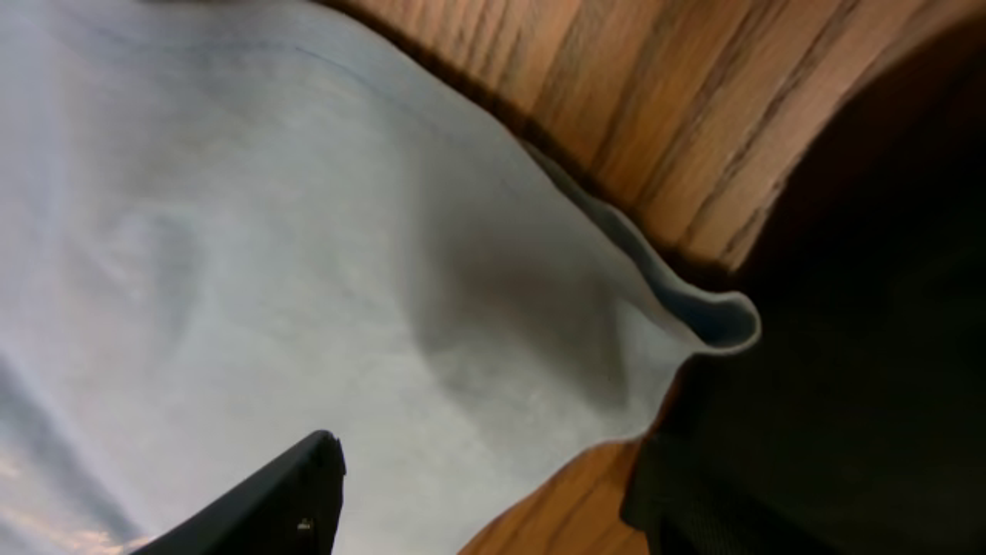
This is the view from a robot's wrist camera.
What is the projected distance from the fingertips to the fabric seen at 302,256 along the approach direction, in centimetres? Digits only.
3.6
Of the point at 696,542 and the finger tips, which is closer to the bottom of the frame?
The point at 696,542.
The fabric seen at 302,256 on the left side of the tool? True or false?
True.
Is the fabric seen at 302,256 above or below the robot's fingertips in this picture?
Above.
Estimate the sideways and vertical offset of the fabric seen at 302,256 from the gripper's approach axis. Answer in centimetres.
left by 4.4 / up by 2.6
